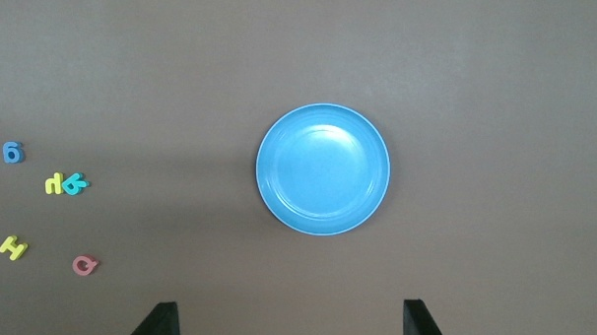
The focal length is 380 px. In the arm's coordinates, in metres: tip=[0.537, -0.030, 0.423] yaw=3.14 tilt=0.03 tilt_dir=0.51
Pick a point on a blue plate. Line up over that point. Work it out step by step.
Blue plate: at (324, 168)
Going straight down, the gripper lands at: (315, 170)
Gap right in the image ≈ 0.014 m
Gap up in the image ≈ 0.001 m
Image right, in the arm's axes = (cos(yaw), sin(yaw)) = (cos(3.14), sin(3.14)) = (-1.000, 0.002)
Image up, in the arm's axes = (-sin(yaw), cos(yaw)) = (-0.002, -1.000)
Move = gap right · image right + gap up · image up = 0.014 · (-1.000, 0.002) + 0.001 · (-0.002, -1.000) = (-0.014, -0.001) m
Target = tip + move = (0.537, -0.030) + (-0.014, -0.001) = (0.523, -0.031) m
Length of the move = √((-0.014)² + (-0.001)²) = 0.014 m
Lined up before the move (within 0.02 m)? 0.014 < 0.02, so yes
